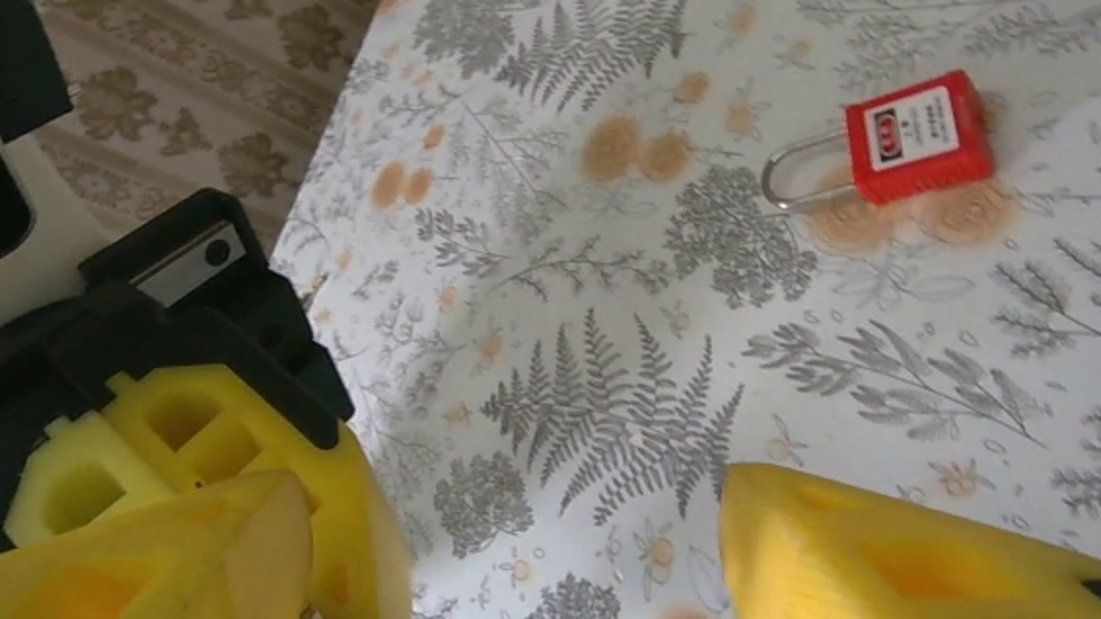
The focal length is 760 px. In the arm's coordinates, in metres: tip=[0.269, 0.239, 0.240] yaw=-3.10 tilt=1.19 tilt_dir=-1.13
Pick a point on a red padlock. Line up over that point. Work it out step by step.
Red padlock: pixel (915, 141)
Where the gripper would land: (1029, 617)
Offset right in the image ≈ 0.025 m (measured parallel to the ground, though from here the point appears left of the landing spot)
Offset up in the image ≈ 0.156 m
Image right, in the arm's axes = (cos(yaw), sin(yaw)) = (cos(-3.10), sin(-3.10)) = (-0.999, -0.042)
Image up, in the arm's axes = (-sin(yaw), cos(yaw)) = (0.042, -0.999)
Move = offset right × image right + offset up × image up = 0.025 × (-0.999, -0.042) + 0.156 × (0.042, -0.999) = (-0.018, -0.157) m
New position = tip + move = (0.269, 0.239) + (-0.018, -0.157) = (0.251, 0.082) m
Length of the move = √((-0.018)² + (-0.157)²) = 0.158 m
Lined up to begin with (within 0.02 m)? 0.158 ≥ 0.02, so no
